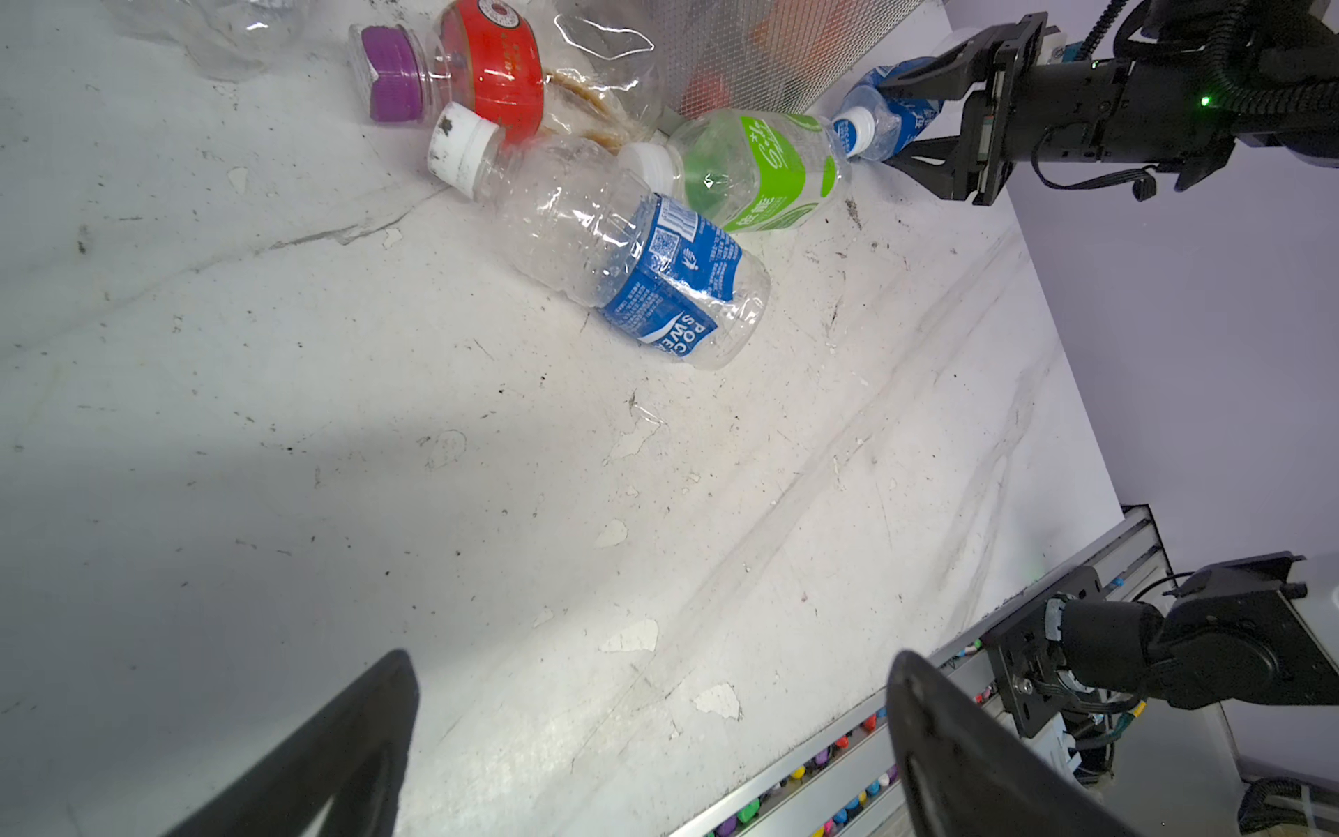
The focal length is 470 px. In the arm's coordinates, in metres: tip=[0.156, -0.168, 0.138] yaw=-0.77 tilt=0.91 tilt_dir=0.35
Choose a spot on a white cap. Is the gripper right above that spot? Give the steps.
White cap: at (867, 123)
Going straight down, the gripper lands at: (506, 631)
Gap right in the picture ~ 0.215 m
Gap up in the picture ~ 0.313 m
Picture right, in the arm's axes = (cos(yaw), sin(yaw)) = (cos(-0.77), sin(-0.77)) = (0.718, -0.696)
Picture up, in the arm's axes = (-sin(yaw), cos(yaw)) = (0.696, 0.718)
Move = gap right * picture right + gap up * picture up = 0.215 * (0.718, -0.696) + 0.313 * (0.696, 0.718) = (0.372, 0.075) m
New position = tip + move = (0.156, -0.168) + (0.372, 0.075) = (0.528, -0.093) m
Distance to move = sqrt(0.372**2 + 0.075**2) = 0.379 m
Lined up (within 0.02 m)? 0.379 >= 0.02, so no
